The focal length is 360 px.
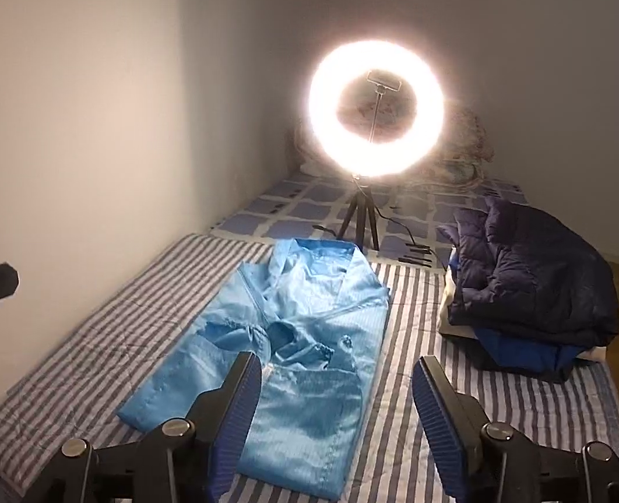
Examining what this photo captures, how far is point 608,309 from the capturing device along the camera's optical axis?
0.460m

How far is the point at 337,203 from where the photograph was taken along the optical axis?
3.982ft

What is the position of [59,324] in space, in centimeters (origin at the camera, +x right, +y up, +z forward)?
(-53.0, -14.9, 61.5)

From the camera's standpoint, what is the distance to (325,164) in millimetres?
1433

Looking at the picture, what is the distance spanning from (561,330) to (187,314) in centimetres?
67.6

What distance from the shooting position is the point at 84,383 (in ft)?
1.620

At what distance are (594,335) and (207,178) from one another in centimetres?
104.0

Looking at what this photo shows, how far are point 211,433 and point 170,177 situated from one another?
90.8 centimetres

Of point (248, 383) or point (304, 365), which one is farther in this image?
point (304, 365)

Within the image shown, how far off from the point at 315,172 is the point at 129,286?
936mm

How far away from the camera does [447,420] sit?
0.262 feet

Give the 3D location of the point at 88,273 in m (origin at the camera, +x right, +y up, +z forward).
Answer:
(-0.487, -0.043, 0.685)

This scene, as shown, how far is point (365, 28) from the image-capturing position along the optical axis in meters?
1.567

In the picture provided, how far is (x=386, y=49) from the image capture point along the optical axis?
71.5cm

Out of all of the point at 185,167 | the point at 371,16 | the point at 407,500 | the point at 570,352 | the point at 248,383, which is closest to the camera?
the point at 248,383

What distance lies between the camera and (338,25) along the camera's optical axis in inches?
62.77

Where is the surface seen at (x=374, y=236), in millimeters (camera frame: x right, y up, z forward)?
(177, 42, 970)

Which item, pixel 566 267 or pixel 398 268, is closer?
pixel 566 267

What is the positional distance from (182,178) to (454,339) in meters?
0.778

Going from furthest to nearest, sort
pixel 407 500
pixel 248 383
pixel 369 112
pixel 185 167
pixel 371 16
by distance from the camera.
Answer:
pixel 371 16 > pixel 185 167 > pixel 369 112 > pixel 407 500 > pixel 248 383

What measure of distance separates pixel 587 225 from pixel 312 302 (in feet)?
5.895

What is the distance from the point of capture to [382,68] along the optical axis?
690 mm

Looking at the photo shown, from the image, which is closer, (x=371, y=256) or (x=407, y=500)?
(x=407, y=500)
